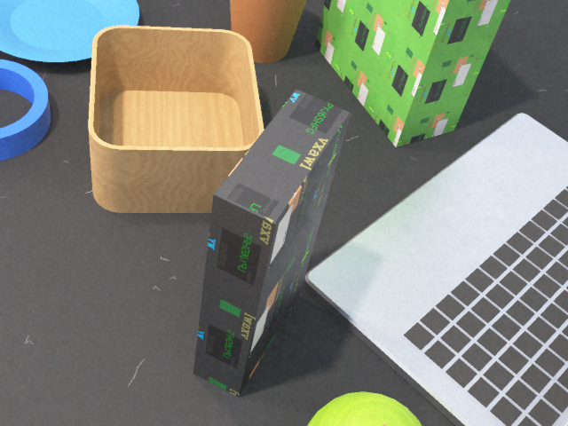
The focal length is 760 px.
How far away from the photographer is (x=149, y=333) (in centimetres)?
52.5

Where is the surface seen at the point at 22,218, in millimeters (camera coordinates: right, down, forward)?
(-195, 4, 571)

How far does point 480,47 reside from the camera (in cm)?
62.7

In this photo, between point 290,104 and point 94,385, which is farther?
point 94,385

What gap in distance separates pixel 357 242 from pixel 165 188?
15.2cm

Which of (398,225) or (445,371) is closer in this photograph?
(445,371)

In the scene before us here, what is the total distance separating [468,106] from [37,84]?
393 mm

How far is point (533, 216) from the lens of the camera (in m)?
0.63

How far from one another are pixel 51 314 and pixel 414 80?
0.34m

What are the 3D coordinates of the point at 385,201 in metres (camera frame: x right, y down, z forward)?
(0.085, -0.009, 0.636)

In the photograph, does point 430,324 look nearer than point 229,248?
No

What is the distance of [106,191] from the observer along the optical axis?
1.877 feet

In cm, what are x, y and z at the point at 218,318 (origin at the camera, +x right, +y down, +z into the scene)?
(-3.8, 6.2, 44.7)

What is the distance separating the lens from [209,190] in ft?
1.91

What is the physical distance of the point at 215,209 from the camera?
1.245 feet

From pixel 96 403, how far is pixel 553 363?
0.32 metres

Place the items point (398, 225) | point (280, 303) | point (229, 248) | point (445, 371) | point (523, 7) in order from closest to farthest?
1. point (229, 248)
2. point (280, 303)
3. point (445, 371)
4. point (398, 225)
5. point (523, 7)

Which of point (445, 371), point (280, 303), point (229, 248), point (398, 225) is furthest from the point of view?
point (398, 225)

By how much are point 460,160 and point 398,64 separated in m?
0.10

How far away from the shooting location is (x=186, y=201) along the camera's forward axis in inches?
23.13

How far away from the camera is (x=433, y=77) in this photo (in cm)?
62.7

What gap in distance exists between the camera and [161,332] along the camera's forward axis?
0.53 m

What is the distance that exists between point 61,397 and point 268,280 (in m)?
0.17
